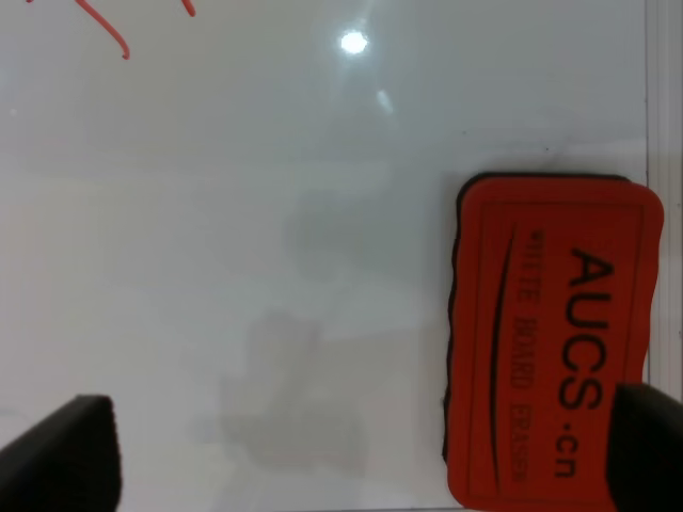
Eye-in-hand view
Quick one: depth of the point at x=223, y=497?

25.4 centimeters

Quick one: depth of the point at x=266, y=383?

24.3 centimeters

Quick one: depth of the point at x=577, y=273?

20.8 centimeters

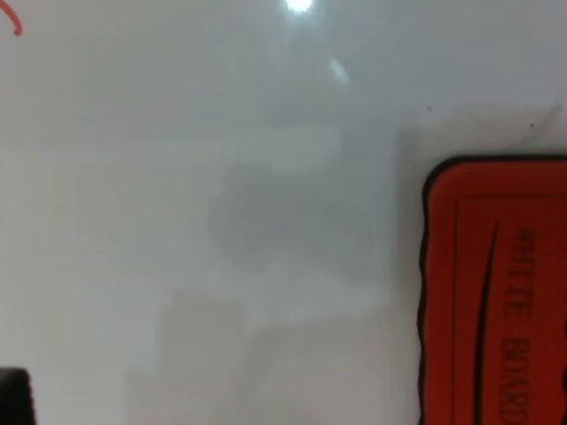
Quick one: depth of the point at x=208, y=251?

20.9 centimeters

Quick one: depth of the point at x=45, y=256?

21.4 centimeters

Quick one: depth of the point at x=259, y=90?

19.9 centimeters

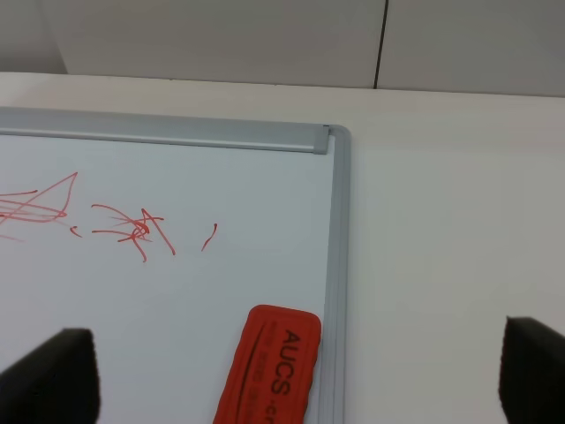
Quick one: depth of the point at x=399, y=230?

50.2 centimeters

Quick one: depth of the point at x=292, y=30?

64.8 centimeters

Quick one: depth of the point at x=387, y=34?

63.7 centimeters

